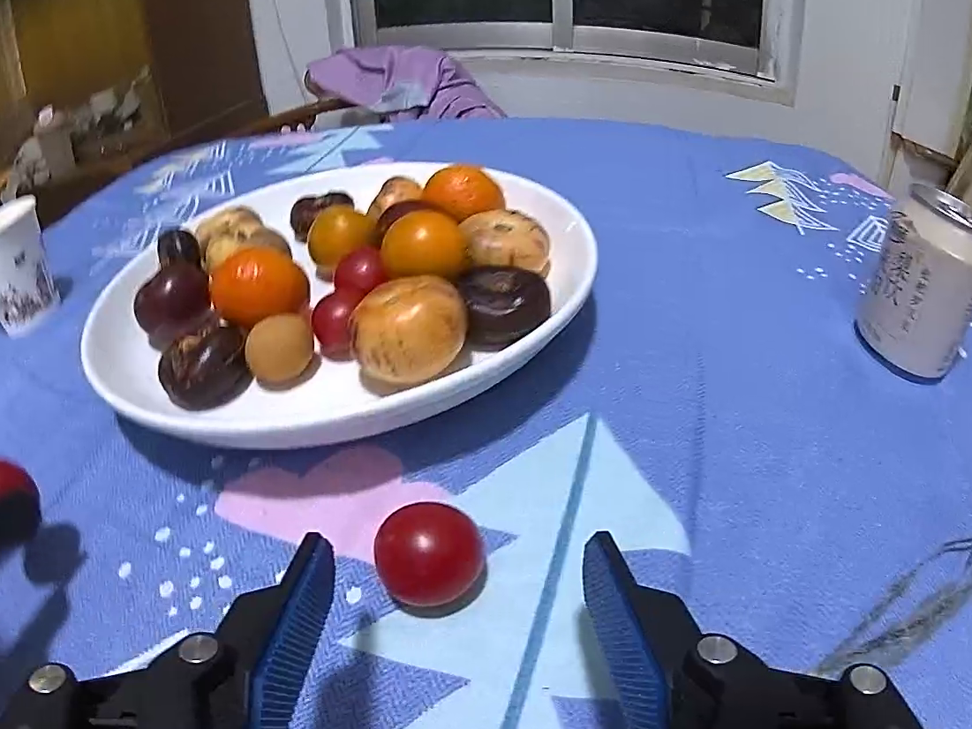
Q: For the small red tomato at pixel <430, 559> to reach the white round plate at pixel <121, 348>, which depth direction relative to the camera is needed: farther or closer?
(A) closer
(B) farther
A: B
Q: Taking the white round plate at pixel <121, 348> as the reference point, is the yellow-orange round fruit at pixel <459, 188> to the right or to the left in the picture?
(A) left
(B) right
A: B
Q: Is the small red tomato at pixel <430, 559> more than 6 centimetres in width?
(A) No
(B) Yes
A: A
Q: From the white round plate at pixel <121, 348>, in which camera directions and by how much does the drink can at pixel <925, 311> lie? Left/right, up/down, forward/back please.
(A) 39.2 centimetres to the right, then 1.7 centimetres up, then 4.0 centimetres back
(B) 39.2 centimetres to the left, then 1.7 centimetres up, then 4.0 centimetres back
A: A
